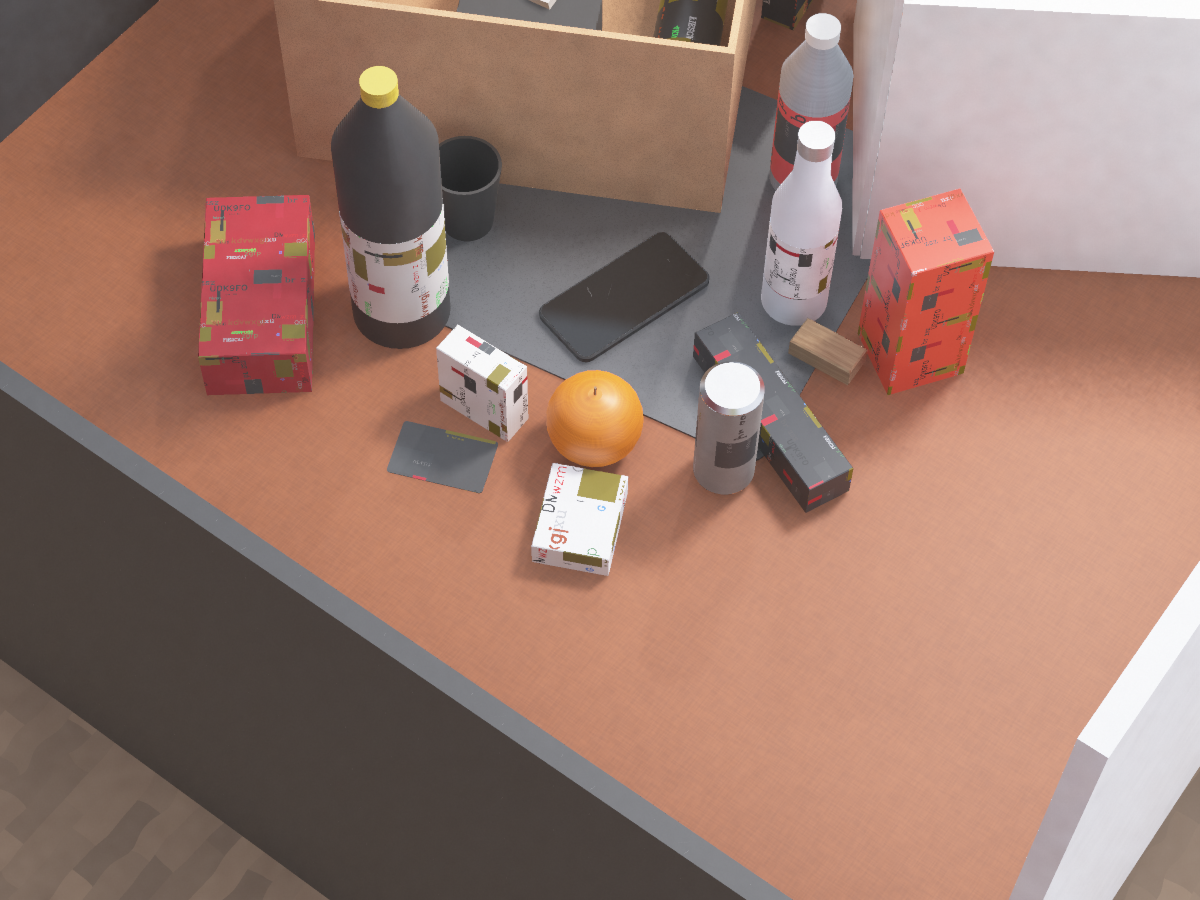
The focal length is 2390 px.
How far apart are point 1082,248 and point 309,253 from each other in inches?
27.28

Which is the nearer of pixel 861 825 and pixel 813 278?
pixel 861 825

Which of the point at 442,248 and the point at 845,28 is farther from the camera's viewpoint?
the point at 845,28

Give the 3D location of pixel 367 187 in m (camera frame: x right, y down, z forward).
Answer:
(-0.188, -0.212, 1.933)

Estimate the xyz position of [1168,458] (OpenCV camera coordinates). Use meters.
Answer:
(0.494, 0.007, 2.078)

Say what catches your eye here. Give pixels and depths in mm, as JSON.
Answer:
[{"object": "block", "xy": [827, 351], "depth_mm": 2104}, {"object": "can", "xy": [728, 427], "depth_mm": 1954}]

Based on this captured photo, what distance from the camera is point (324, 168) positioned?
2236mm

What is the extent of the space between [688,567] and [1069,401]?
1.244 ft

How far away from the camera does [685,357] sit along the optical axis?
2125 mm

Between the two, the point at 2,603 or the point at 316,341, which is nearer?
the point at 316,341

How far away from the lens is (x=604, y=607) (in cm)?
199.5

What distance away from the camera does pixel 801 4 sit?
231.7cm

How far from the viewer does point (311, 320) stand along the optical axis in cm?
212.4

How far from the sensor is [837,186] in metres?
2.229

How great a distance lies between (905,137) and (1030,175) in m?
0.121

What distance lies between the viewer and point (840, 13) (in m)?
2.345

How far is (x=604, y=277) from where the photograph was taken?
216.0 cm

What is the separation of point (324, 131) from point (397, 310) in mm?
227
